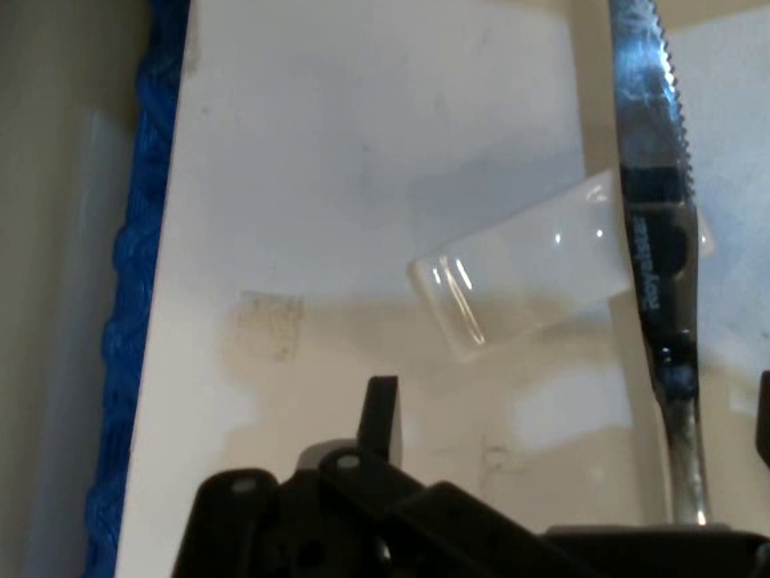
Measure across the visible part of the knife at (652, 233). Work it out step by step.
Actual size ≈ 1.8 cm
Opposite edges: (627, 236), (697, 228)
Size in pixels = √((697 - 627)² + (236 - 228)²) = 70 px
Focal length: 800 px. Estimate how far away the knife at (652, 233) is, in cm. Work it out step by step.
Distance = focal length · actual size / size in pixels = 800 · 1.8 / 70 = 20.6 cm
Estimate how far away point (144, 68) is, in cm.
47.5
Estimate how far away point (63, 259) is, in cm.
53.3
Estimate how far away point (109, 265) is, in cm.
54.6
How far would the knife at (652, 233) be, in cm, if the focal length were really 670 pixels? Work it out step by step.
Distance = focal length · actual size / size in pixels = 670 · 1.8 / 70 = 17.2 cm
